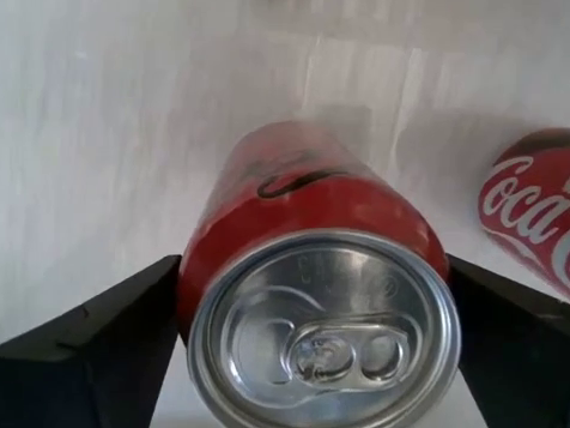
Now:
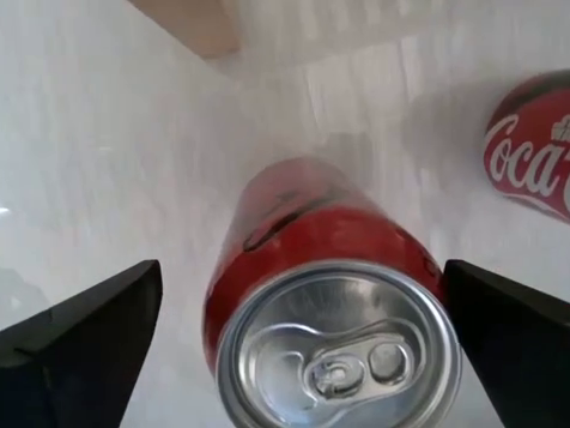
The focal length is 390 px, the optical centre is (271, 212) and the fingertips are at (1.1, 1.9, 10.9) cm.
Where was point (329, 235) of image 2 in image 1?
[352, 206]
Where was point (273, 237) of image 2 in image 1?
[291, 192]
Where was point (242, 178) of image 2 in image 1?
[235, 131]
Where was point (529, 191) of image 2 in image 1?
[518, 234]
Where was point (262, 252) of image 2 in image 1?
[277, 204]
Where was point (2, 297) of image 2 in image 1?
out of view
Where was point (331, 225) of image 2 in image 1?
[355, 196]
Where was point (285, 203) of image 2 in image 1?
[302, 161]
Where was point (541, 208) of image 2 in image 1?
[523, 253]
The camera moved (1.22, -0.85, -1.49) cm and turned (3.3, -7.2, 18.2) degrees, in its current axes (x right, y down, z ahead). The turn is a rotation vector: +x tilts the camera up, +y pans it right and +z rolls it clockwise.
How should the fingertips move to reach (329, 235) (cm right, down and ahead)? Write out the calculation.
In image 1: (352, 206)
Lens distortion: small
Corrected for the turn = (352, 206) rotated by (-3.3, 7.2, -18.2) degrees = (401, 195)
Disparity in x = 401 - 329 = 72 px
Pixels from centre = 401 - 271 = 130 px
Depth = (focal length * move right - pixels from centre * move ahead) / disparity = (390 * 1.22 - 130 * (-1.49)) / 72 = (475.8 - (-193.7)) / 72 = 669.5 / 72 = 9.3 cm
Right of the camera = (x - centre x) * depth / focal length = (329 - 271) * 9.3 / 390 = 1.4 cm
Down from the camera = (y - centre y) * depth / focal length = (235 - 212) * 9.3 / 390 = 0.5 cm
From the fingertips = (right, down, depth) - fingertips = (1.4, 0.5, 9.3) - (1.1, 1.9, 10.9) = (0.3, -1.4, -1.6) cm
Is that point where the fingertips would close? maybe
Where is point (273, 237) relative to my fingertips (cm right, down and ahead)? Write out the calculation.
In image 1: (291, 192)
Lens distortion: small
Corrected for the turn = (291, 192) rotated by (-3.3, 7.2, -18.2) degrees = (336, 201)
Disparity in x = 336 - 273 = 63 px
Pixels from centre = 336 - 271 = 65 px
Depth = (focal length * move right - pixels from centre * move ahead) / disparity = (390 * 1.22 - 65 * (-1.49)) / 63 = (475.8 - (-96.85)) / 63 = 572.65 / 63 = 9.1 cm
Right of the camera = (x - centre x) * depth / focal length = (273 - 271) * 9.1 / 390 = 0.0 cm
Down from the camera = (y - centre y) * depth / focal length = (237 - 212) * 9.1 / 390 = 0.6 cm
From the fingertips = (right, down, depth) - fingertips = (0.0, 0.6, 9.1) - (1.1, 1.9, 10.9) = (-1.1, -1.3, -1.8) cm
Is that point where the fingertips would close? no
